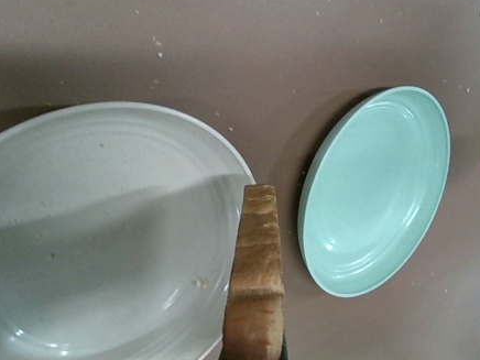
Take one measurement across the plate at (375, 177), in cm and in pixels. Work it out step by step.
Real size ≈ 19.6 cm
Opposite edges: (324, 287), (422, 90)
Size in the image = √((422 − 324)² + (287 − 90)²) = 220 px
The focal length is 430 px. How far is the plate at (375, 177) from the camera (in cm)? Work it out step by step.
Depth = focal length × real size / size in the image = 430 × 19.6 / 220 = 38.3 cm
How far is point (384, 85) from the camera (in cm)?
38.0
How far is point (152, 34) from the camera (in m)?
0.23
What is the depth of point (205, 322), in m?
0.31
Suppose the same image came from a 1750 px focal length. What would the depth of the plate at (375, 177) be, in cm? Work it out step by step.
Depth = focal length × real size / size in the image = 1750 × 19.6 / 220 = 155.9 cm
